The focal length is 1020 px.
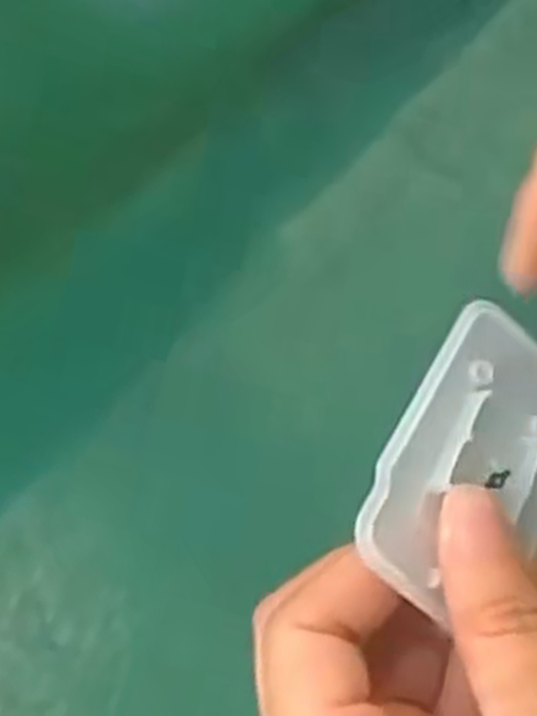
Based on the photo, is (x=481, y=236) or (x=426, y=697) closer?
(x=426, y=697)

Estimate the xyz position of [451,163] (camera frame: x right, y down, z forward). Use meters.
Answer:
(0.064, -0.067, 0.346)

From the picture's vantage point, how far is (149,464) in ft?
1.07

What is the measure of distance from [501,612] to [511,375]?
2.32 inches

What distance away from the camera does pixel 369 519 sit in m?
0.21

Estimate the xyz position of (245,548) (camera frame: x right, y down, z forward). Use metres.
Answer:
(-0.005, 0.055, 0.317)

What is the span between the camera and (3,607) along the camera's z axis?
0.31 meters

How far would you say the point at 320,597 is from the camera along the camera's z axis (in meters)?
0.21

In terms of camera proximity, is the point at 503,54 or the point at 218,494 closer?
the point at 218,494

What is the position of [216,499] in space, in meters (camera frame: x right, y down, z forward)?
(-0.014, 0.041, 0.323)

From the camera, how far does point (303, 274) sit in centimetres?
35.0

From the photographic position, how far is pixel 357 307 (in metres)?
0.35

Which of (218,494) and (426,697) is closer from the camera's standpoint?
(426,697)

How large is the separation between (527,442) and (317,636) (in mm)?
66

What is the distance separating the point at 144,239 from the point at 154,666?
0.451ft

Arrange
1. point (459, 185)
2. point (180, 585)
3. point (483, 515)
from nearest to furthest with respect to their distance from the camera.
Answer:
point (483, 515) < point (180, 585) < point (459, 185)

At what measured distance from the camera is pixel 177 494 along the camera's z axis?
1.060 feet

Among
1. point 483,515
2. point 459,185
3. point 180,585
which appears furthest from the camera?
point 459,185

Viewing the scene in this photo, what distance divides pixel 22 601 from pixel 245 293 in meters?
0.11

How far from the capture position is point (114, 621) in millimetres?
309

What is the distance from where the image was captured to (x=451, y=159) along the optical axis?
34.7 centimetres

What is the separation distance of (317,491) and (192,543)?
0.130 feet
